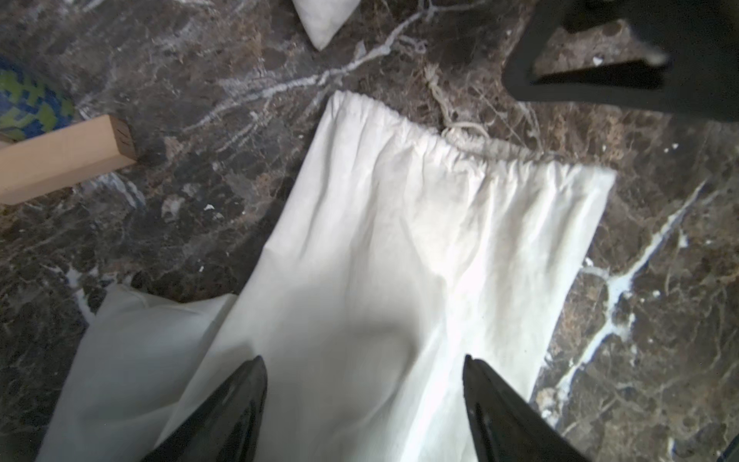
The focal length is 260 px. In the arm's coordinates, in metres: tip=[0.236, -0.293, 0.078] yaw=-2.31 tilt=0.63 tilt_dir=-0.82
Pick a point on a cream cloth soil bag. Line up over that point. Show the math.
Cream cloth soil bag: pixel (424, 251)
Going straight down, the gripper lands at: (356, 329)
Gap right in the picture ≈ 0.034 m
Gap up in the picture ≈ 0.043 m
Picture right, in the arm's axes = (cos(yaw), sin(yaw)) = (cos(-2.31), sin(-2.31)) = (-0.674, -0.739)
Picture up, in the arm's axes = (-sin(yaw), cos(yaw)) = (0.739, -0.674)
Move = gap right × picture right + gap up × picture up = 0.034 × (-0.674, -0.739) + 0.043 × (0.739, -0.674) = (0.009, -0.054) m
Target = tip + move = (0.236, -0.293) + (0.009, -0.054) = (0.245, -0.347) m
Distance to move = √(0.009² + (-0.054)²) = 0.055 m
Lined up before moving (within 0.02 m)? 0.055 ≥ 0.02, so no
